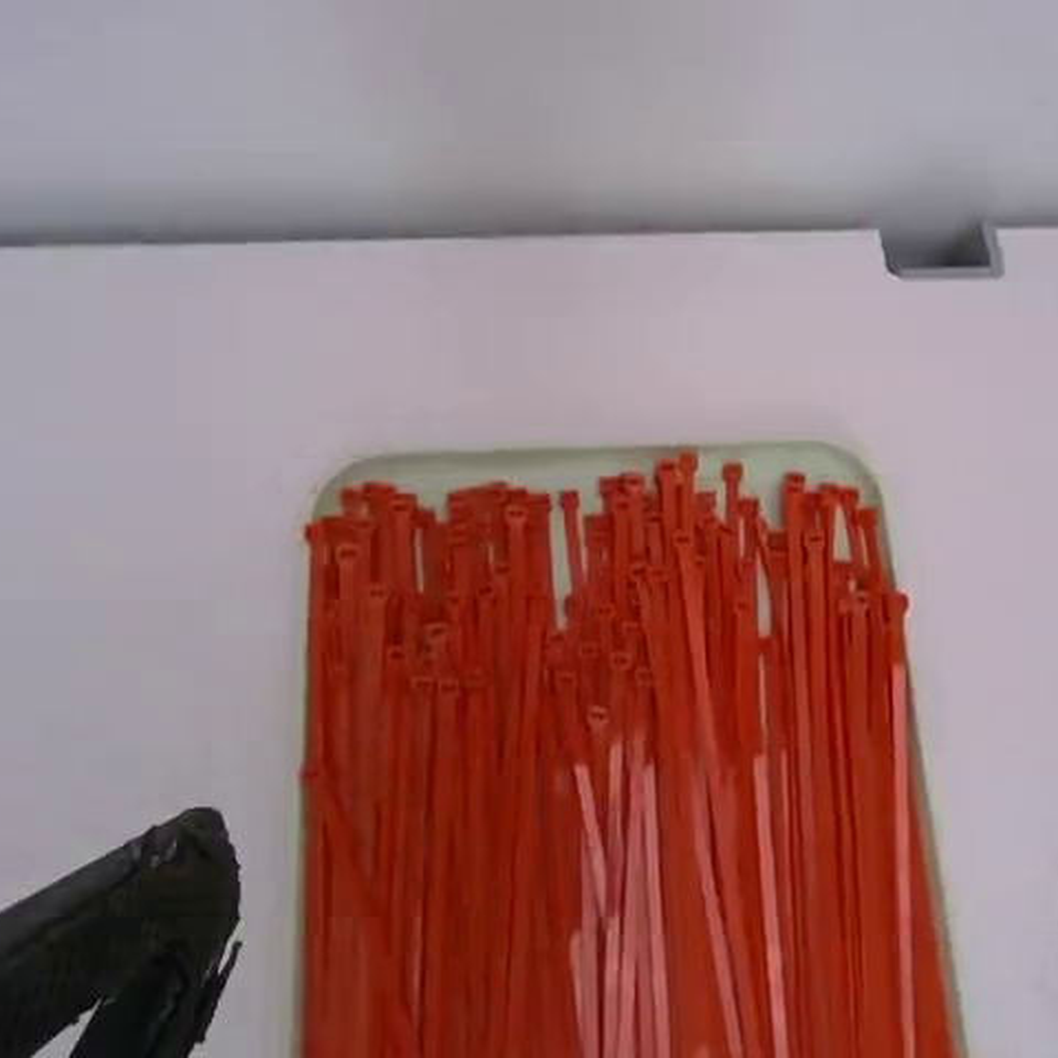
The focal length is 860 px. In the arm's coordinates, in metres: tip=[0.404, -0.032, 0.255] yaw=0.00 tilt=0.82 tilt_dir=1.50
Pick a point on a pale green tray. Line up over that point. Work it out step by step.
Pale green tray: pixel (591, 459)
Where the gripper would land: (612, 860)
Error right in the image: about -0.011 m
Error up in the image: about 0.178 m
Image right, in the arm's axes = (cos(yaw), sin(yaw)) = (cos(0.00), sin(0.00)) = (1.000, 0.000)
Image up, in the arm's axes = (-sin(yaw), cos(yaw)) = (0.000, 1.000)
Move = error right * image right + error up * image up = -0.011 * (1.000, 0.000) + 0.178 * (0.000, 1.000) = (-0.011, 0.178) m
Goal = tip + move = (0.404, -0.032) + (-0.011, 0.178) = (0.393, 0.146) m
Distance to move = sqrt((-0.011)^2 + 0.178^2) = 0.178 m
Lined up already (within 0.02 m)? 0.178 >= 0.02, so no
